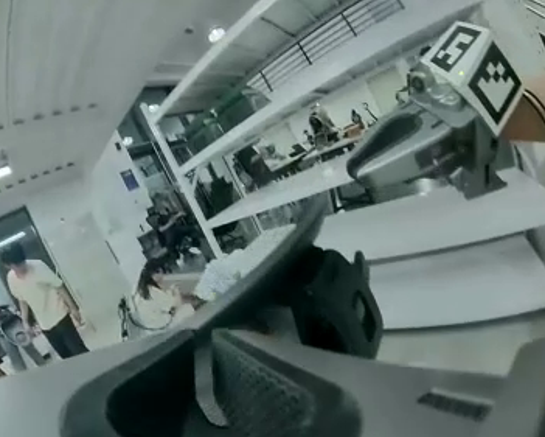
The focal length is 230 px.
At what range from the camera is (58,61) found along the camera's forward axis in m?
1.215

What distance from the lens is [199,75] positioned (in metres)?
1.175

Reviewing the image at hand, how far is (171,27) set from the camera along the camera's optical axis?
65.16 inches

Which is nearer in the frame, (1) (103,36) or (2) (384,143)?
(2) (384,143)

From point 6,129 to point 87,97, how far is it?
1.003 meters

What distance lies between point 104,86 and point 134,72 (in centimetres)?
38.5

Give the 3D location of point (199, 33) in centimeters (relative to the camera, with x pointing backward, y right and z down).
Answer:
(-497.2, -157.6, -487.3)

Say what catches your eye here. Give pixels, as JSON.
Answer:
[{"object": "backrest", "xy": [277, 263]}]

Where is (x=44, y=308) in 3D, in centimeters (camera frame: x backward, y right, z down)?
(-135.2, -195.6, 85.4)

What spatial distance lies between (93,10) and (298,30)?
151.8cm

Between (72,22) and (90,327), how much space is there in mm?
4085

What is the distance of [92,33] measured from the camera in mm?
1235

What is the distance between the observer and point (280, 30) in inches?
46.32

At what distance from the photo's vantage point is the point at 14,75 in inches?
37.53

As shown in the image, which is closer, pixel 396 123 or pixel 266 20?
pixel 396 123

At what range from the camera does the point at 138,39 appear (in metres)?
1.689

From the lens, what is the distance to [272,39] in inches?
49.01

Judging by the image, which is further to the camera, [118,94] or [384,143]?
[118,94]
